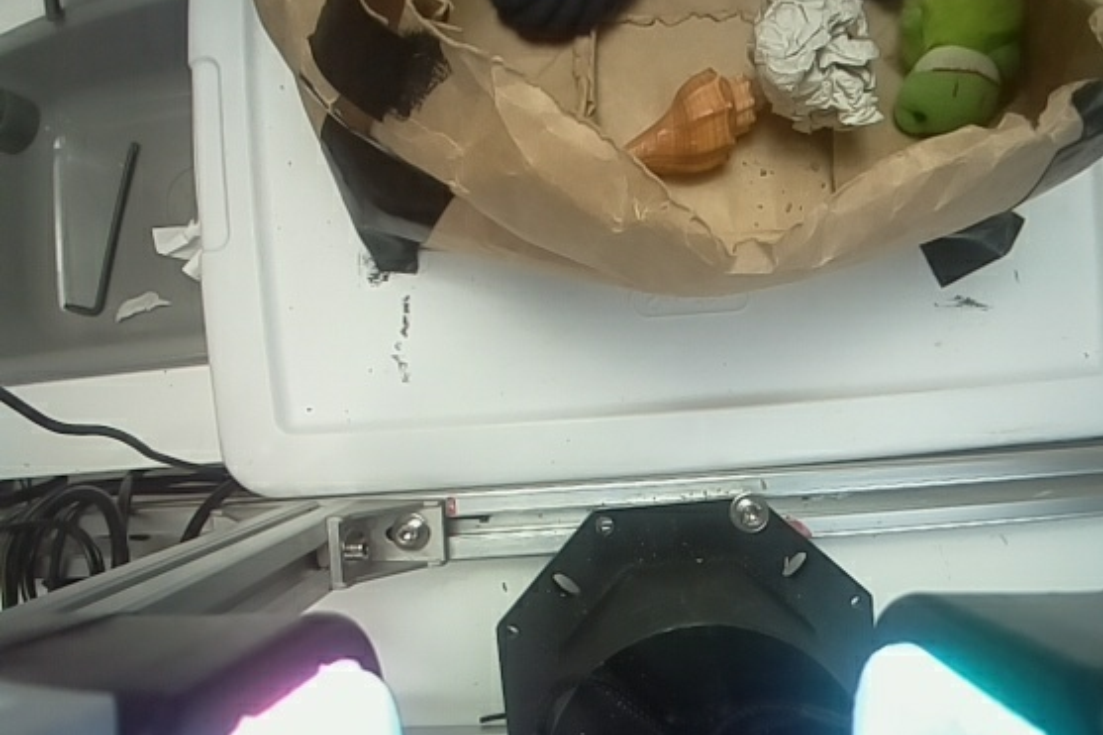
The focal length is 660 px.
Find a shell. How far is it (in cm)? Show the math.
Location: (696, 121)
Edge pixels: (674, 99), (731, 152)
Size in the image = √((731 - 674)² + (152 - 99)²) = 78 px
True size ≈ 3.0 cm
Depth = focal length × true size / size in the image = 660 × 3.0 / 78 = 25.4 cm
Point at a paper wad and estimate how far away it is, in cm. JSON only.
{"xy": [814, 54], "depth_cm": 22.9}
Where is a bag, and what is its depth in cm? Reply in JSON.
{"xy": [595, 201], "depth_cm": 16.4}
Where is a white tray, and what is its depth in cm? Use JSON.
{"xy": [751, 361], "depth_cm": 27.6}
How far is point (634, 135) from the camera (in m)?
0.273
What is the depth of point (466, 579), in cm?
27.9
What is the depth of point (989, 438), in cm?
27.2
